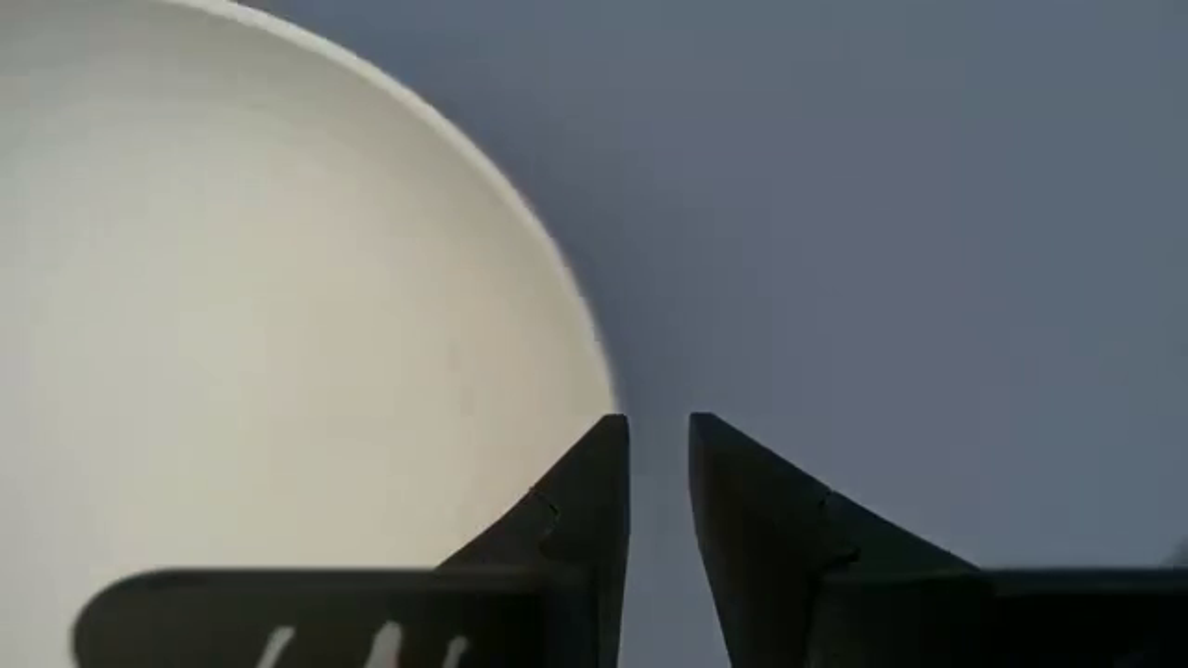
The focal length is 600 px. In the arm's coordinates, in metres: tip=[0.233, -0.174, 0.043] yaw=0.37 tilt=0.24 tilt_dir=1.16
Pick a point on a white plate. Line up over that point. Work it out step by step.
White plate: at (262, 316)
Spot straight below the gripper: (614, 389)
Offset right in the picture ≈ -0.083 m
Offset up in the picture ≈ 0.019 m
Picture right, in the arm's axes = (cos(yaw), sin(yaw)) = (cos(0.37), sin(0.37)) = (0.932, 0.362)
Picture up, in the arm's axes = (-sin(yaw), cos(yaw)) = (-0.362, 0.932)
Move = offset right × picture right + offset up × picture up = -0.083 × (0.932, 0.362) + 0.019 × (-0.362, 0.932) = (-0.084, -0.012) m
New position = tip + move = (0.233, -0.174) + (-0.084, -0.012) = (0.149, -0.186) m
Distance to move = √((-0.084)² + (-0.012)²) = 0.085 m
Lined up before the move (within 0.02 m)? 0.085 ≥ 0.02, so no
